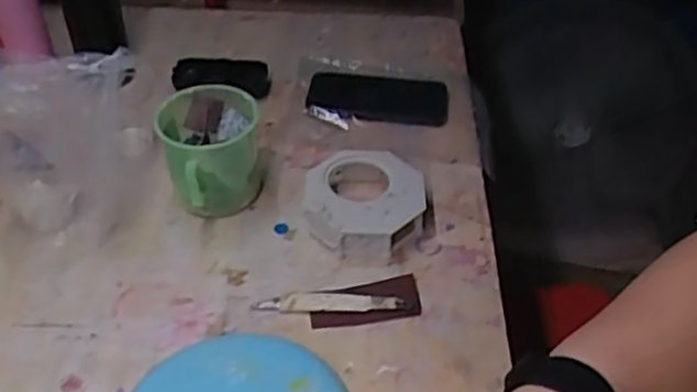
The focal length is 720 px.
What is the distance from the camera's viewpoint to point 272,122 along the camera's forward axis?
0.882 meters

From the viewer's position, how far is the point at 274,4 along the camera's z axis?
1.151m

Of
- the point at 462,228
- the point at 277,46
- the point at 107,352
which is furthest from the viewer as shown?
the point at 277,46

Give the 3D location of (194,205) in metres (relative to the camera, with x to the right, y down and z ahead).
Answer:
(-0.156, 0.009, 0.731)

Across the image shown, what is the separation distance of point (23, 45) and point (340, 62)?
1.638 feet

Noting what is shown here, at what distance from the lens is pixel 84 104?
64.2cm

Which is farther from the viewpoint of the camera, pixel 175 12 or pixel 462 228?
pixel 175 12

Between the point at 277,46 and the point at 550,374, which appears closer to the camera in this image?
the point at 550,374

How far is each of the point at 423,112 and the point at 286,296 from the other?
0.333 m

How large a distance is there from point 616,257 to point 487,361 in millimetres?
1391

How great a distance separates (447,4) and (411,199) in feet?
1.995

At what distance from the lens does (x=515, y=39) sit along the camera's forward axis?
179.0cm

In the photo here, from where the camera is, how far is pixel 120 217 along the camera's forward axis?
74.5 cm

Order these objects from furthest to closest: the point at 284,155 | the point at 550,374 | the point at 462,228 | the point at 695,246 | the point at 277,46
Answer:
the point at 277,46 > the point at 284,155 > the point at 462,228 > the point at 695,246 > the point at 550,374

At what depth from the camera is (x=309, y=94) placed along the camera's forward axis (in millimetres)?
917

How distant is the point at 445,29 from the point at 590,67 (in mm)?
796

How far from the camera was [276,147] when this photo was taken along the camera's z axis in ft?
2.767

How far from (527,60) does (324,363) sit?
133.8cm

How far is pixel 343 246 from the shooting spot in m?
0.700

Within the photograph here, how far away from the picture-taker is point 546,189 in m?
1.750

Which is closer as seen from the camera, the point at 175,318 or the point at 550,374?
the point at 550,374

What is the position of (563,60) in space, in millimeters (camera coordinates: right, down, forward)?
(525, -332, 1766)

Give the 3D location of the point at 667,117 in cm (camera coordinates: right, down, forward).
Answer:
(76.9, -18.9, 174.1)
